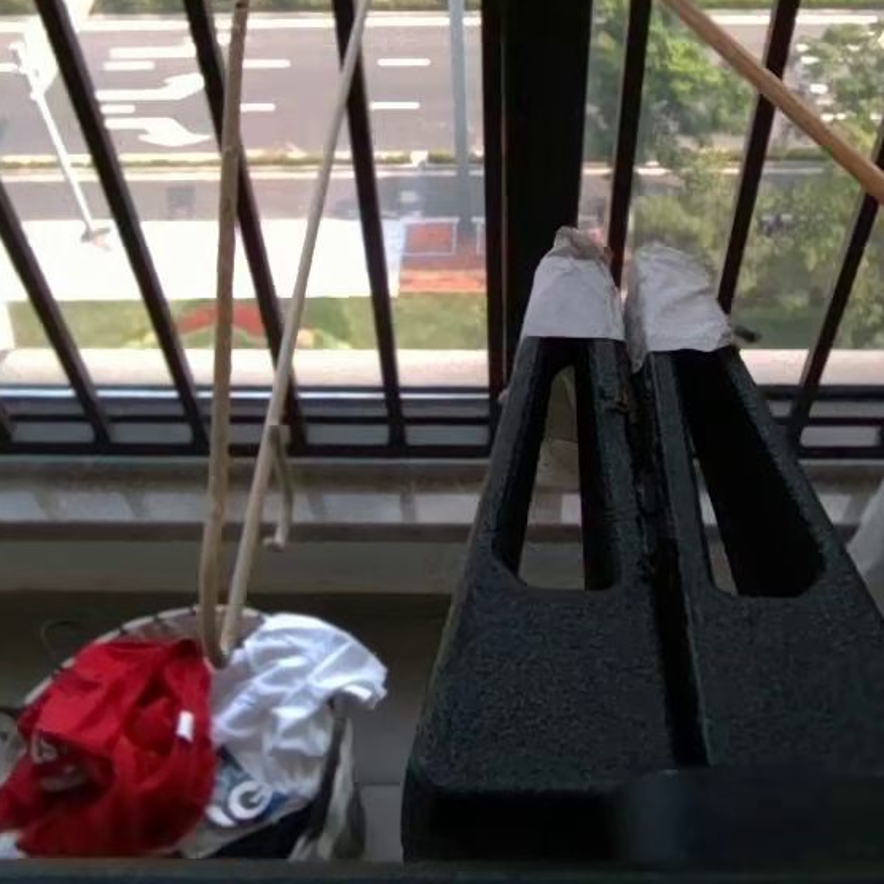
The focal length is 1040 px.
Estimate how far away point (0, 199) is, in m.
1.04
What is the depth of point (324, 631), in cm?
110.9
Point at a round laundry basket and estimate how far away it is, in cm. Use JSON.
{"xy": [317, 833], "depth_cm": 99.0}
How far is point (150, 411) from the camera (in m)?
1.33
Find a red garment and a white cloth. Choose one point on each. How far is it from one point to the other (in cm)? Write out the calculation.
Red garment: pixel (105, 790), depth ≈ 95.0 cm
White cloth: pixel (297, 666), depth ≈ 108.6 cm
Offset in the image plane ≈ 16.1 cm
Depth offset = 108.6 − 95.0 = 13.6 cm
Total distance = √(offset in the image plane² + depth offset²) = √(16.1² + 13.6²) = 21.1 cm
